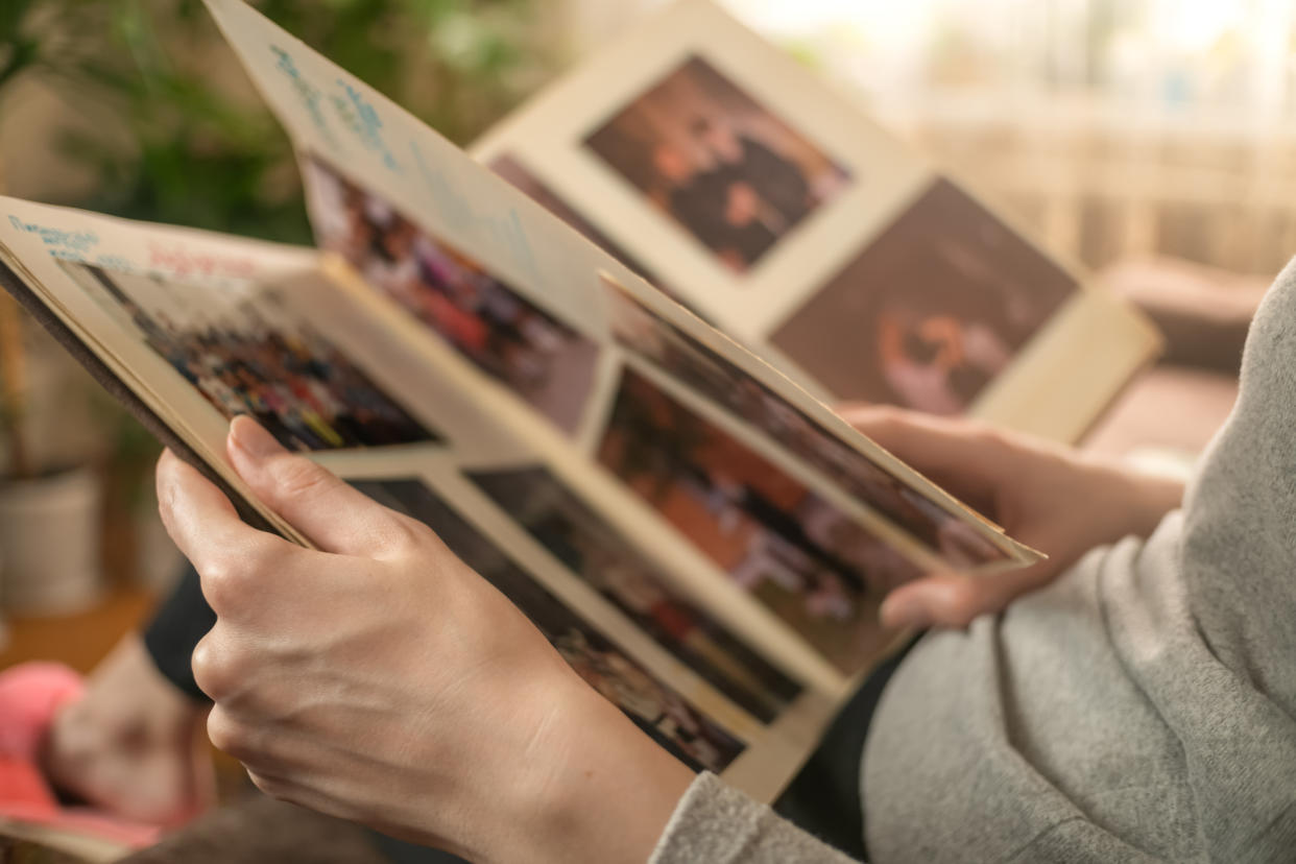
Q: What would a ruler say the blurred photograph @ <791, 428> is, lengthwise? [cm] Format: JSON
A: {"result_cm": 14}
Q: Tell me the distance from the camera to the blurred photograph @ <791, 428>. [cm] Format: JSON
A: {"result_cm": 39}
